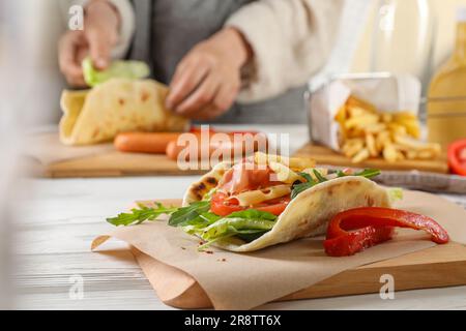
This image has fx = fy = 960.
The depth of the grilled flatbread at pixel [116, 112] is 1292 millimetres.
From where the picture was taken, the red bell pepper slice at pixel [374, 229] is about 772 millimetres away.
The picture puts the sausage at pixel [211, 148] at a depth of 1172 millimetres.
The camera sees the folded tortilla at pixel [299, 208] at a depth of 758 millimetres.
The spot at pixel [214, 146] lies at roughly 1170 millimetres from the camera.
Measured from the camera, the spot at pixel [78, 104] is 1312 millimetres away.
